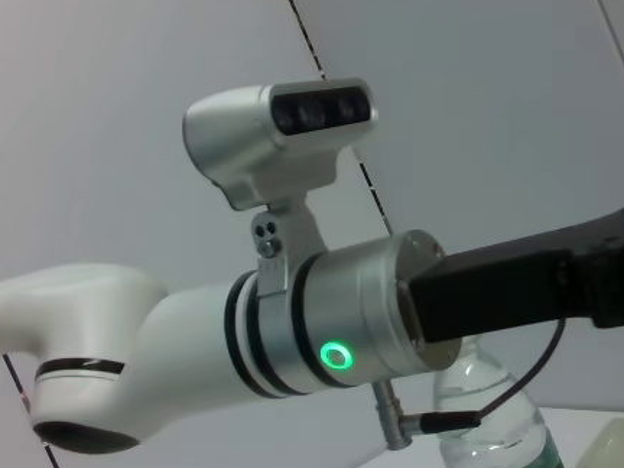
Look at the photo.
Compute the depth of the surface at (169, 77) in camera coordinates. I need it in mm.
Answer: Estimated at 908 millimeters.
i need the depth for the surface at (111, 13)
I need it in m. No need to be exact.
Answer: Its depth is about 0.90 meters.
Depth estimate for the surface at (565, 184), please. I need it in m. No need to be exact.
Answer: 0.69 meters or so.
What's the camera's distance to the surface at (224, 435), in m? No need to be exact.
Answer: Looks like 0.88 meters.
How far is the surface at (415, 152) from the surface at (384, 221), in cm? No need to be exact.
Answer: Around 13 centimeters, point to point.
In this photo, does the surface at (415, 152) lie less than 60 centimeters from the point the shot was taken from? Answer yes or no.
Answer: No.
